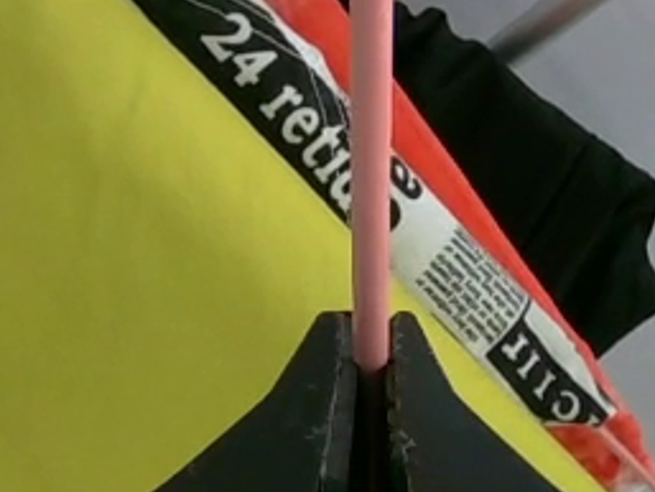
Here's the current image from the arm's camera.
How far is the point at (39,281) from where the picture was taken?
I'd say 0.292 m.

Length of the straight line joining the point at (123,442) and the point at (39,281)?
About 0.055 m.

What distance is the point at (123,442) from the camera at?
Close to 0.303 m.

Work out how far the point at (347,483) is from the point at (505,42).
That's roughly 0.471 m.

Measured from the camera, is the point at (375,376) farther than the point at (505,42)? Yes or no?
No

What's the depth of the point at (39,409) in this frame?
Roughly 0.307 m.

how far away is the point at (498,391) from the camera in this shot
0.285 m, roughly.

